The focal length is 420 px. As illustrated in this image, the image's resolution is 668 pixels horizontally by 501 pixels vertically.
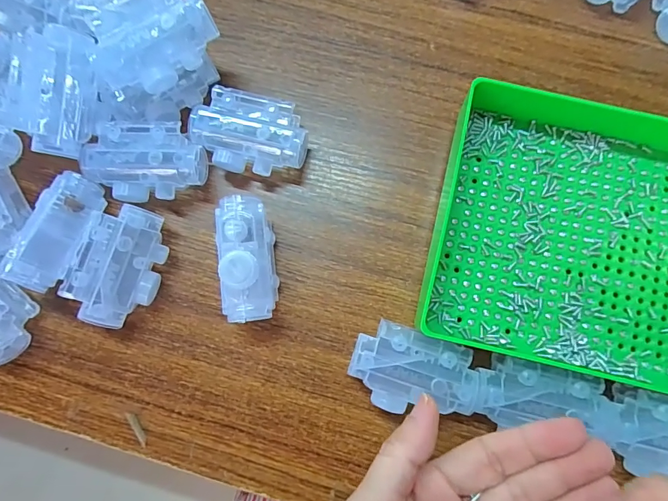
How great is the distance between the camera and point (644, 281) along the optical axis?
0.242 meters

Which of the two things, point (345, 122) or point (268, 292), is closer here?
point (268, 292)

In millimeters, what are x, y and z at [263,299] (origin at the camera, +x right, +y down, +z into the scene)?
(-38, 27, 229)

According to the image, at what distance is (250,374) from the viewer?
9.89 inches

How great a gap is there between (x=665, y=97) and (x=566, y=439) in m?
0.232

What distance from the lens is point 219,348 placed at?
0.833 ft

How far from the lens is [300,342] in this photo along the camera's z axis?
9.99 inches

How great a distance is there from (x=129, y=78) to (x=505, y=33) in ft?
0.791

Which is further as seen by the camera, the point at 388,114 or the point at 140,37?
the point at 388,114

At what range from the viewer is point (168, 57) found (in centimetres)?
23.6

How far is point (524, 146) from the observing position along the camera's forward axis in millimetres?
257

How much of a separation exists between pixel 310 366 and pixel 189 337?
76 mm

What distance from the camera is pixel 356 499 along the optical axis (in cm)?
17.9

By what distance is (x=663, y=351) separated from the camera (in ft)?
0.777

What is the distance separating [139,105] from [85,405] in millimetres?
184

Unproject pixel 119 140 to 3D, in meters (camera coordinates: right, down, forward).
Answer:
(-0.128, -0.065, 0.249)

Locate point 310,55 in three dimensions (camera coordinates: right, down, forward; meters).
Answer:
(-0.016, -0.132, 0.283)

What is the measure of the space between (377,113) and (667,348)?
220 mm

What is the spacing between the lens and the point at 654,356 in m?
0.236

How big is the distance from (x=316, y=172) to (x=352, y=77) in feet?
0.230
